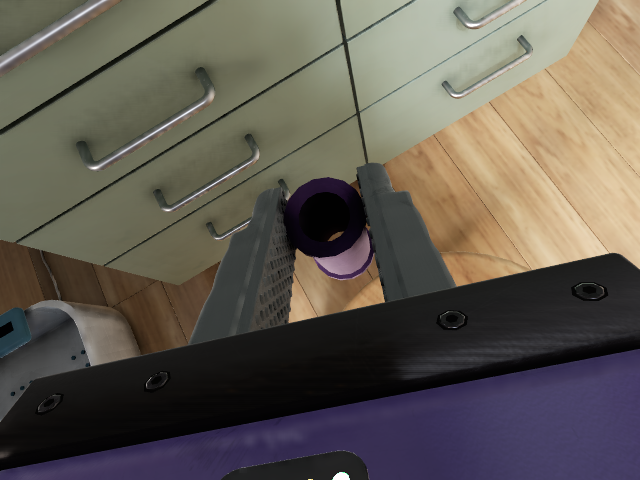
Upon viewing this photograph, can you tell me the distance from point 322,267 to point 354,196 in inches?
2.51

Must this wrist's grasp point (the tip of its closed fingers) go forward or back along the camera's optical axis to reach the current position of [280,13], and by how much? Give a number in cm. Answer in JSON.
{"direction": "forward", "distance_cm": 22.7}

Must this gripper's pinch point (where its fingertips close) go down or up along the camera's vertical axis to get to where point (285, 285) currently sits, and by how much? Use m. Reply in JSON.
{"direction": "down", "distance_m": 0.031}

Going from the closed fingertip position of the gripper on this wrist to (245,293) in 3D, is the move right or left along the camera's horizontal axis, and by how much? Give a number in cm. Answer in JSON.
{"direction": "left", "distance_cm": 2.2}

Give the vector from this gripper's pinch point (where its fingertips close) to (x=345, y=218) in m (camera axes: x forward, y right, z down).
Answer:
(0.013, 0.009, 0.006)

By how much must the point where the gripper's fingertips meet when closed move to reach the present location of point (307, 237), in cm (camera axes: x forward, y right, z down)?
(-2.2, -0.7, 1.5)

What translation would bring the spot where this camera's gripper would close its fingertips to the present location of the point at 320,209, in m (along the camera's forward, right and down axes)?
(-0.001, -0.002, 0.003)

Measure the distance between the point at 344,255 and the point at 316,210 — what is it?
24mm

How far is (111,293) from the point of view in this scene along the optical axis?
3.311 ft

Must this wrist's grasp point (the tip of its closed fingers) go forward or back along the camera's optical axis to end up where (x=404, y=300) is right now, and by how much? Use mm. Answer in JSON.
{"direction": "back", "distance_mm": 110}

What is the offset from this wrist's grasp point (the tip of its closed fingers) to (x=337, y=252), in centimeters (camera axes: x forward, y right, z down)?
(-2.6, 0.4, 2.1)

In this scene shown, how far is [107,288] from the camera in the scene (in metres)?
1.014

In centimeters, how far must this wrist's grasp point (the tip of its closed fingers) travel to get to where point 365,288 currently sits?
28.5

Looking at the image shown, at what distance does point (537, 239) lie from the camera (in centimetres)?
86.7

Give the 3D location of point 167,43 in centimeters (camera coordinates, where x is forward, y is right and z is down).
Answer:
(37.9, -13.5, -17.3)

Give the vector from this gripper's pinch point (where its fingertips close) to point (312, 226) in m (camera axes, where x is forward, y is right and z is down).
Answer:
(0.004, -0.006, 0.010)

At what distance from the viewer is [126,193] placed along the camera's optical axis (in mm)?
536

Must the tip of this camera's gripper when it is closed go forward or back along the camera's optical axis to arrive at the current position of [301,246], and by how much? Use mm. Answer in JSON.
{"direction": "back", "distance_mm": 23}

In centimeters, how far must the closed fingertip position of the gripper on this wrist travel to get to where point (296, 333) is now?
11.5
